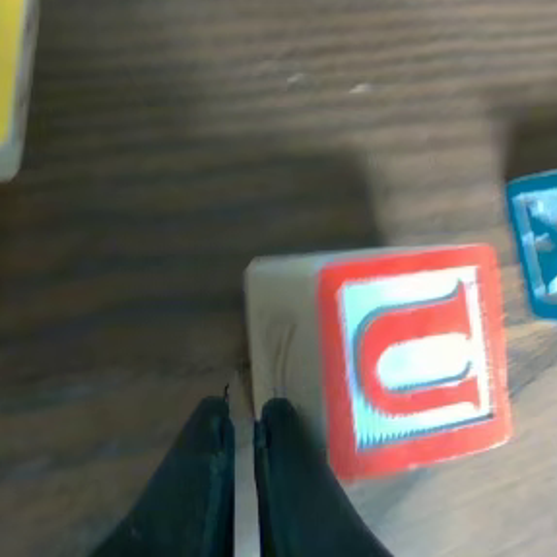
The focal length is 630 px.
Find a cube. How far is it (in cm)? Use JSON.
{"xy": [377, 323], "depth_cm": 8.6}
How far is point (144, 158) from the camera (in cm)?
10.9
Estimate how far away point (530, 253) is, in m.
0.128
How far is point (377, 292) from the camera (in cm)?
8.6
